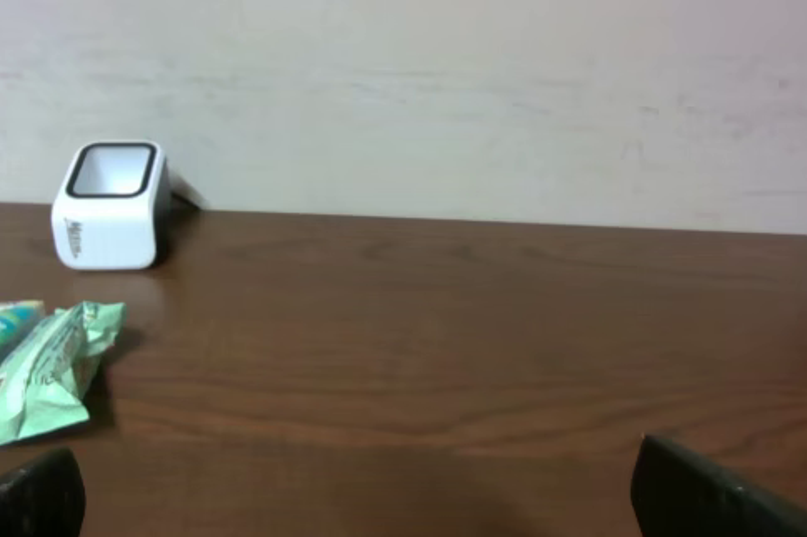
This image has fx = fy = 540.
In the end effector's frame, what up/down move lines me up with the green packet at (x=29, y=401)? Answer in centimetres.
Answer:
10.5 cm down
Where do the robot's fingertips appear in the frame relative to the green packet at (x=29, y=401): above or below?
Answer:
Below
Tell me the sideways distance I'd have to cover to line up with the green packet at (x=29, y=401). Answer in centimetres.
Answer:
17.8 cm to the left
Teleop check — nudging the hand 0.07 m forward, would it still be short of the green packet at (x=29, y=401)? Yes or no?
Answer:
Yes
